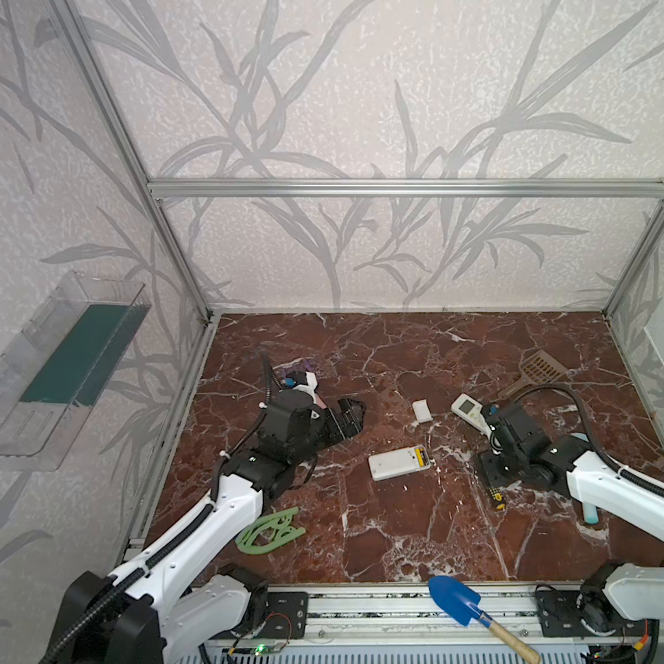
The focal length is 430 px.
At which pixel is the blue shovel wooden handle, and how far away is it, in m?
(461, 600), 0.768 m
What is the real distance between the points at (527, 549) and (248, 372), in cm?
77.5
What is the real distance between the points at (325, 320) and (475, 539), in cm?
69.9
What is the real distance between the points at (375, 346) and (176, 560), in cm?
77.3
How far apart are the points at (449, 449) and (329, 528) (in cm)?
31.0
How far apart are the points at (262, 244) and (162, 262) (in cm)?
25.0
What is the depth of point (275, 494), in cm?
59.6
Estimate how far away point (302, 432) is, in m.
0.652
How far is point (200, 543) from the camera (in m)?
0.482
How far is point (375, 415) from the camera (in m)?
1.029
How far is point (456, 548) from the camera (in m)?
0.834
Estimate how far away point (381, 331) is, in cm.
120.9
